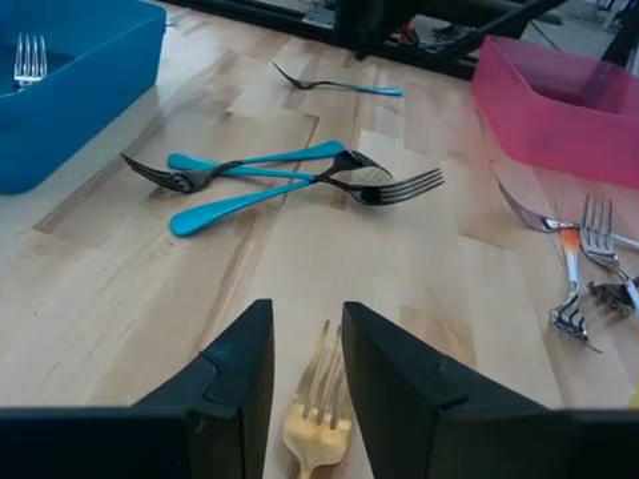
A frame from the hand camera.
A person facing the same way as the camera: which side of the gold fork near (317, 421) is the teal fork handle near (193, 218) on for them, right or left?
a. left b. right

a

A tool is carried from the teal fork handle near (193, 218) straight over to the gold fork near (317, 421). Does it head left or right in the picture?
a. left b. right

b

